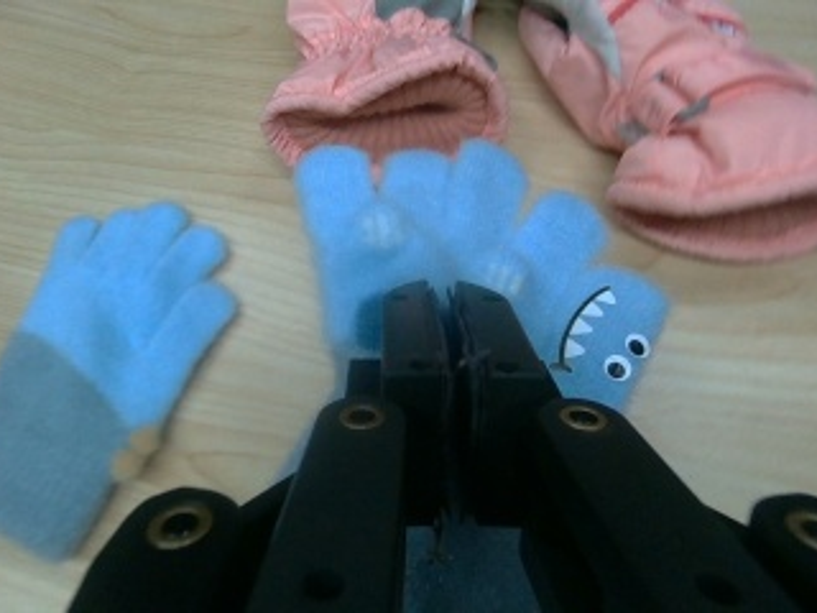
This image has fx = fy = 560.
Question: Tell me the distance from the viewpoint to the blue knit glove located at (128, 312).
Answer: 205 millimeters

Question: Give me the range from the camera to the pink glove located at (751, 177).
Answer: 181 millimeters

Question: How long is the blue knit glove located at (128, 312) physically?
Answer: 132 millimeters

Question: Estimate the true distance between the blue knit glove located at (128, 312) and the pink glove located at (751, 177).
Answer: 222 millimeters

